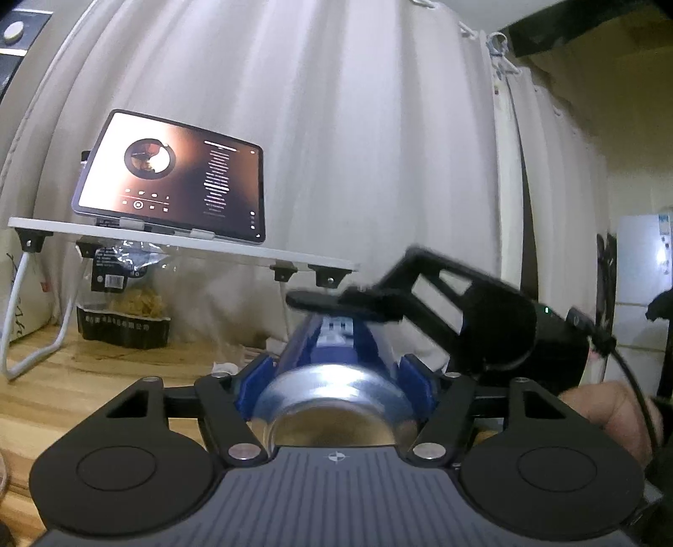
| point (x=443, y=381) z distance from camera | 0.102 meters |
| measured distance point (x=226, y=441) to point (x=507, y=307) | 0.150 meters |
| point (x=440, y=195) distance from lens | 0.887 meters |
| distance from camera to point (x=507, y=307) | 0.153 meters |
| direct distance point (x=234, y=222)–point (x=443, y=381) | 0.327 meters |
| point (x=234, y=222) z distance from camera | 0.365 meters |
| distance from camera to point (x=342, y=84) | 0.751 meters |
